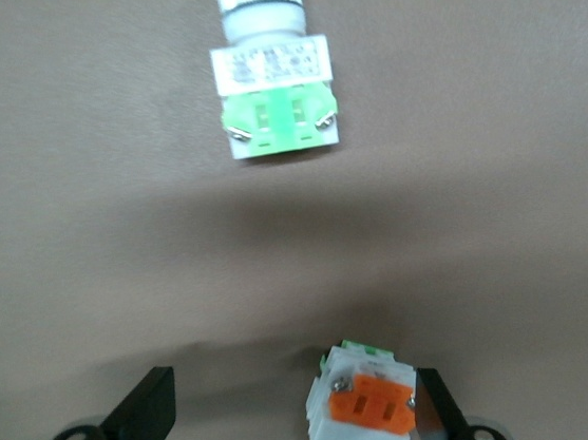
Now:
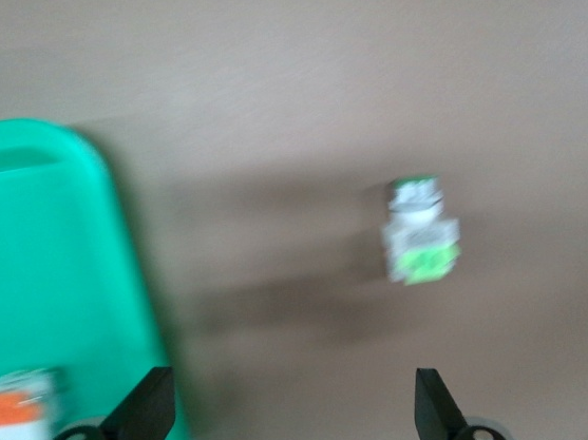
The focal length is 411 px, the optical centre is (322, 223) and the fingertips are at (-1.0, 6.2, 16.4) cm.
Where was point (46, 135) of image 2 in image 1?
out of view
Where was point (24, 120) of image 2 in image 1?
out of view
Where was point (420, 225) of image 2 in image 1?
[261, 38]
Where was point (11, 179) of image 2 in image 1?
out of view
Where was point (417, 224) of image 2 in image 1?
[254, 35]
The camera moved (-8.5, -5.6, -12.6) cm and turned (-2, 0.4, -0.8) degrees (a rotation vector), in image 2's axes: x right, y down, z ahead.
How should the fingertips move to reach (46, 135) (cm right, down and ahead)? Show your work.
Same point in image 1: out of view, so can't triangulate
Depth by eye ≈ 21.2 cm
Right of the camera ≈ -14.4 cm
Down from the camera ≈ -4.6 cm
From the fingertips = (right, down, depth) - fingertips = (-14.4, -4.6, 21.2) - (-1.0, 6.2, 16.4) = (-13.4, -10.8, 4.8) cm
Between the fingers? no
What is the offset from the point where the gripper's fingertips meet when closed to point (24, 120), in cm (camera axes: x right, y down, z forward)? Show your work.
Same point in image 1: out of view, so can't triangulate
Depth by eye ≈ 21.0 cm
Right of the camera ≈ -15.4 cm
Down from the camera ≈ -5.3 cm
From the fingertips = (right, down, depth) - fingertips = (-15.4, -5.3, 21.0) - (-1.0, 6.2, 16.4) = (-14.4, -11.5, 4.6) cm
Between the fingers? no
